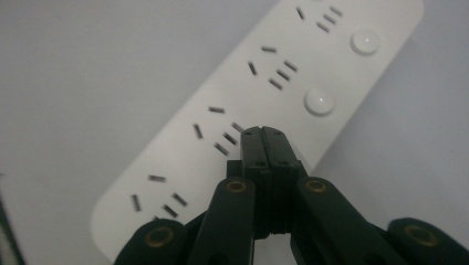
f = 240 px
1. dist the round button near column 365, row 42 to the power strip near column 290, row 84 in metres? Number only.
0.047
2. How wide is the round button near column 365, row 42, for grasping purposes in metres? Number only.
0.015
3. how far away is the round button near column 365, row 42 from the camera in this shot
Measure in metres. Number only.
0.125
